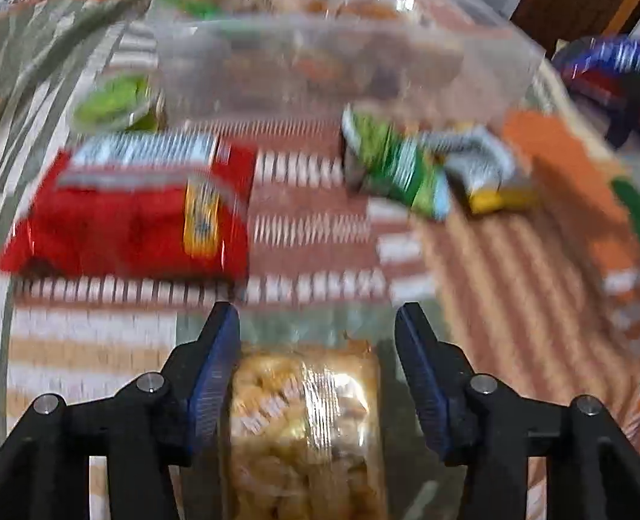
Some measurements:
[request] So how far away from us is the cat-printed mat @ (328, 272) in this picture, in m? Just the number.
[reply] Not found.
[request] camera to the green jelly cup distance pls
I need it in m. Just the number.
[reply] 0.163
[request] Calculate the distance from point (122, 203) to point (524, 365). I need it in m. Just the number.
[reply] 0.182
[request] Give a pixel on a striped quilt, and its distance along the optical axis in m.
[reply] (499, 287), 0.167 meters
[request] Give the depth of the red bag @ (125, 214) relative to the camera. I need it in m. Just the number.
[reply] 0.129
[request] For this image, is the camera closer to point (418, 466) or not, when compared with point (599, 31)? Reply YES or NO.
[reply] YES.
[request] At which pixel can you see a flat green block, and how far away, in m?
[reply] Not in this picture.
